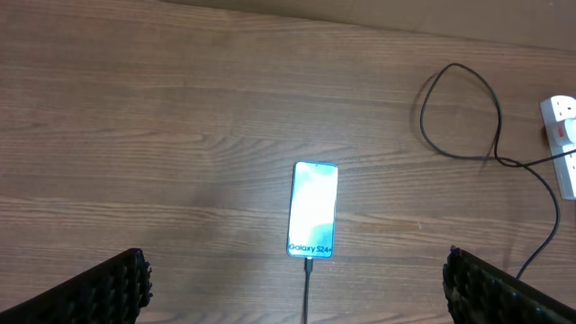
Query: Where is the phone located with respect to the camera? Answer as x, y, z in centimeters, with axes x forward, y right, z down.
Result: (50.3, 4.5, 3.5)
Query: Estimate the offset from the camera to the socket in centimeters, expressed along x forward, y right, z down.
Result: (58.1, 54.2, -11.0)
